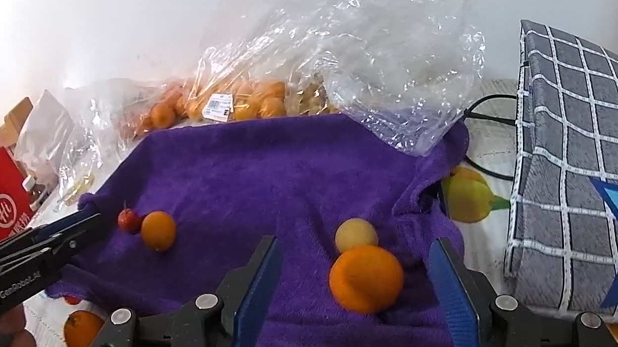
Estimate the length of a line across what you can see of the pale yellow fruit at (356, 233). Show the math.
Actual size ≈ 2.6 cm
Edges: (334, 238), (374, 229)
Apparent size = √((374 - 334)² + (238 - 229)²) = 41 px
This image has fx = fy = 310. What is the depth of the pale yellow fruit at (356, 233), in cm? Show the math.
Distance = focal length · actual size / apparent size = 310 · 2.6 / 41 = 19.7 cm
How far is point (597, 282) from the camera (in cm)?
12.6
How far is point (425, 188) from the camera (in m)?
0.19
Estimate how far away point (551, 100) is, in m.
0.23
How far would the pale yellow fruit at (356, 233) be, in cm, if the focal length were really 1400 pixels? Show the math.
Distance = focal length · actual size / apparent size = 1400 · 2.6 / 41 = 88.8 cm
